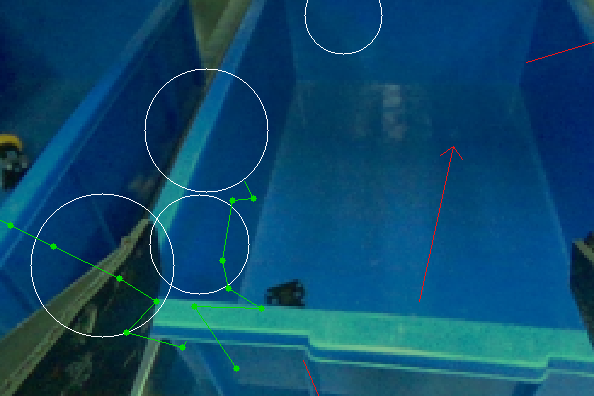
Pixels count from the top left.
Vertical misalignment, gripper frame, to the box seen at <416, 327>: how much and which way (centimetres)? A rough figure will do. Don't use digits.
down by fifteen centimetres
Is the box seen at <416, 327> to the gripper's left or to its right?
right
